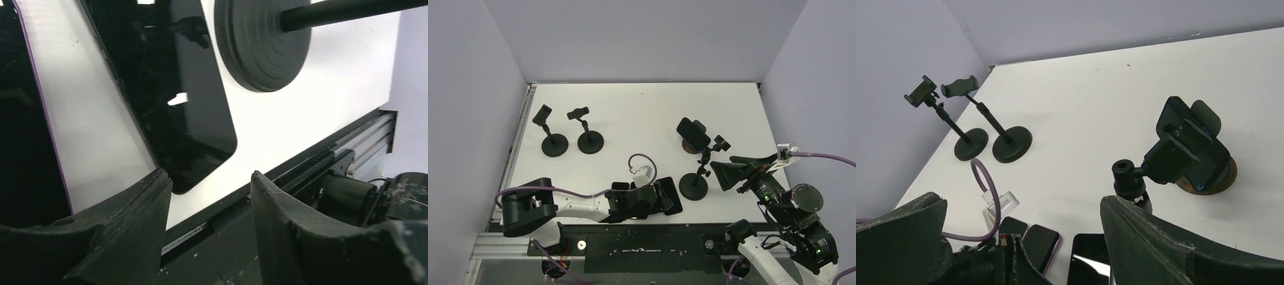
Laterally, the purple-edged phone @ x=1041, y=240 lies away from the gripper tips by 2.9 cm to the right.
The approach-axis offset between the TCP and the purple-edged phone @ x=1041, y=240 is 15.3 cm.
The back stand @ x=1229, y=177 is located 43.7 cm from the end effector's fingertips.
